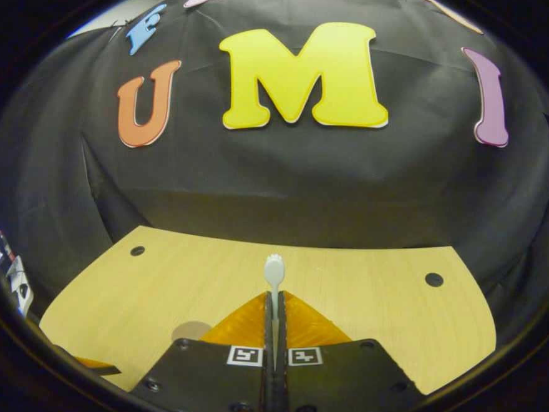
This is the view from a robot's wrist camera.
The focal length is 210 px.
Figure out whether the point at (149,210) or the point at (289,324) is nearer the camera.
Options: the point at (149,210) | the point at (289,324)

the point at (289,324)

Figure out whether the point at (306,238) or the point at (316,353) is nearer the camera.
Options: the point at (306,238) | the point at (316,353)

the point at (316,353)

Figure out whether the point at (136,301) or the point at (123,130) is nearer the camera.
Options: the point at (136,301) | the point at (123,130)

the point at (136,301)

Estimate the camera's range to the point at (410,311).
Options: 159 mm | 270 mm

270 mm

